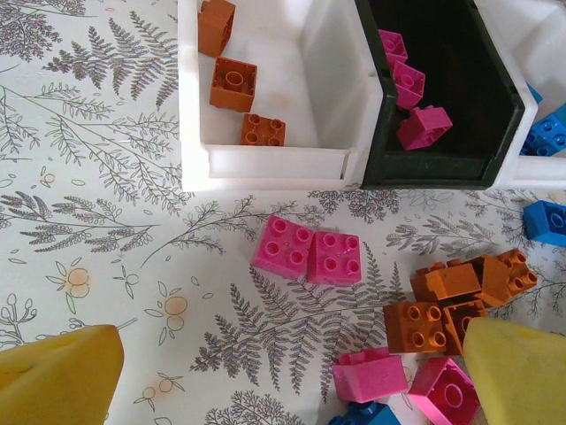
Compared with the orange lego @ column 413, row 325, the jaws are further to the left in the image.
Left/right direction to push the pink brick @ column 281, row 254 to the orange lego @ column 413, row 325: right.
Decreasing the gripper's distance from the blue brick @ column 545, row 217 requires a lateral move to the right.
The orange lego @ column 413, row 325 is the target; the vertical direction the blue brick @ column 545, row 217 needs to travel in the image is down.
